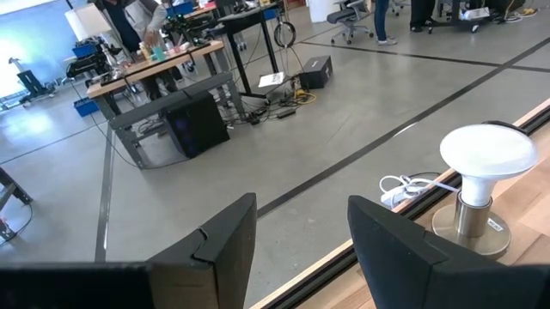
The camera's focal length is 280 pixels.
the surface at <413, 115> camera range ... 228 cm.
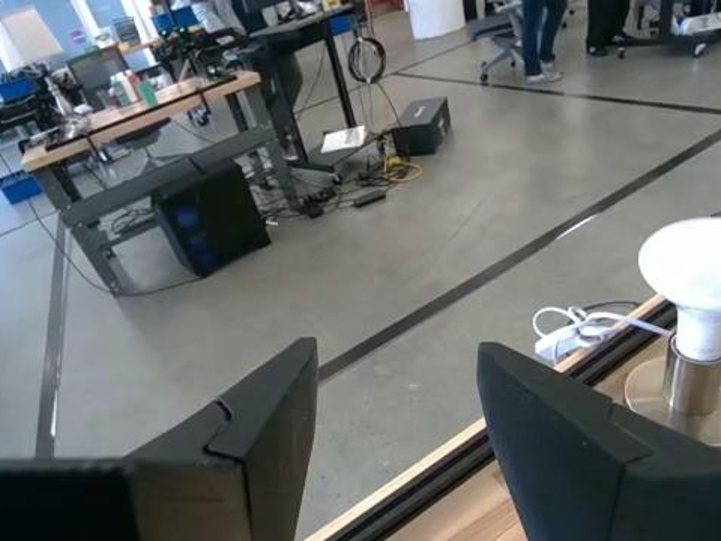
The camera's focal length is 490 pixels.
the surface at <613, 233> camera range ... 207 cm.
